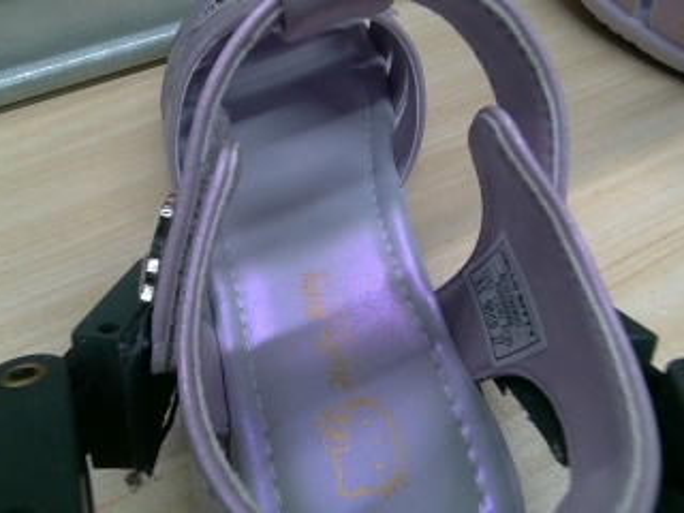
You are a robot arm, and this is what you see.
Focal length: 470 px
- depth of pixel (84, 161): 136 mm
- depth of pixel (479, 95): 165 mm
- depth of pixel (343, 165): 120 mm
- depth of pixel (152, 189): 133 mm
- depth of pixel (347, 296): 105 mm
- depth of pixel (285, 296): 104 mm
